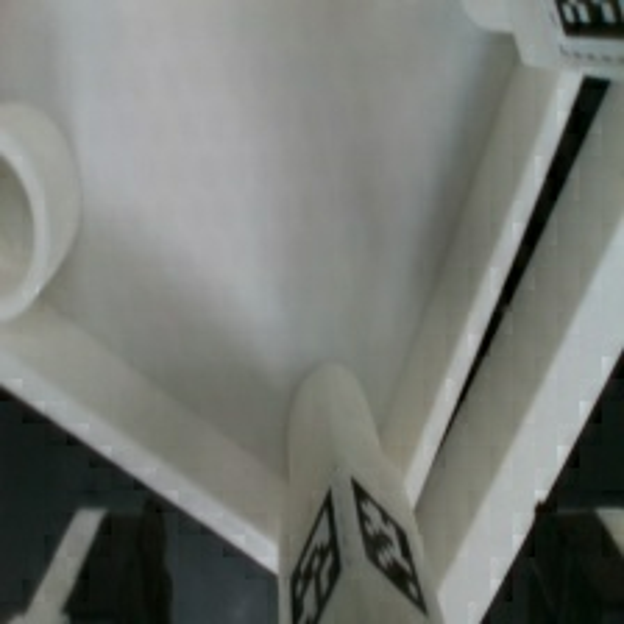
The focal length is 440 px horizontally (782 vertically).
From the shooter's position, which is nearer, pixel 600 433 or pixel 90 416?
pixel 90 416

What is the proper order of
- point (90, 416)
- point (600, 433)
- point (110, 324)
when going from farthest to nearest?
point (600, 433) > point (110, 324) > point (90, 416)

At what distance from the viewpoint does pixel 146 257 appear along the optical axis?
15.2 centimetres

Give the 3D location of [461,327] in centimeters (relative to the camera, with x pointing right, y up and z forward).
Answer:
(4.7, -0.4, 14.4)

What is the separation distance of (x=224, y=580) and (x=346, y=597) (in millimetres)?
102

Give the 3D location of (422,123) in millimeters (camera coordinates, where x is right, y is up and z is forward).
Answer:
(37, 36, 154)

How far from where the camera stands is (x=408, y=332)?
169mm

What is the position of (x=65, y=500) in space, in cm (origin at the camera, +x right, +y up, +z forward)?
(-9.7, -4.2, 17.1)

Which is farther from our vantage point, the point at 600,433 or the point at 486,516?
the point at 600,433

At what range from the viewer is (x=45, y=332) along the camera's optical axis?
0.465 feet

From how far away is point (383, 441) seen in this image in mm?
174

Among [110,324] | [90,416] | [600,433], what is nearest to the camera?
[90,416]

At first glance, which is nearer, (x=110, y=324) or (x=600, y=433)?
(x=110, y=324)

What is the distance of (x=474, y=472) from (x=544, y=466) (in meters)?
0.023

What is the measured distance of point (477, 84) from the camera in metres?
0.153

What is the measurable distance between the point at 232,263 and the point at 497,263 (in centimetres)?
8.8

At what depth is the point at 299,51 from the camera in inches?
5.69

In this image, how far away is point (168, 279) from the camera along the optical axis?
0.154 m

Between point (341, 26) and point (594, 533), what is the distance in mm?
108

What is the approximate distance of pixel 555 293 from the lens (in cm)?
15.8

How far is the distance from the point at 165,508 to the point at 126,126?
0.085 metres

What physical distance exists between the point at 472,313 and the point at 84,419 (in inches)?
4.77

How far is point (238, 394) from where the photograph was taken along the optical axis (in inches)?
6.54
